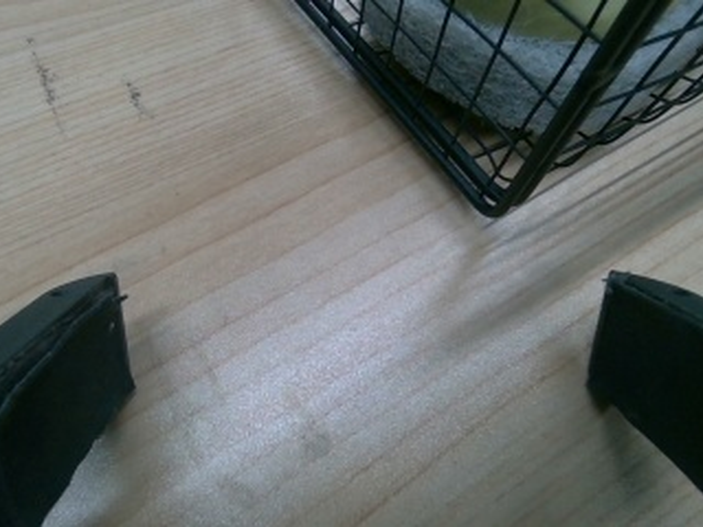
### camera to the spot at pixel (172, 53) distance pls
136 millimeters

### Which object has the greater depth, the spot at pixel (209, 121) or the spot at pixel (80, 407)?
the spot at pixel (209, 121)

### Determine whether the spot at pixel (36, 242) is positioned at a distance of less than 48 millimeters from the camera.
no

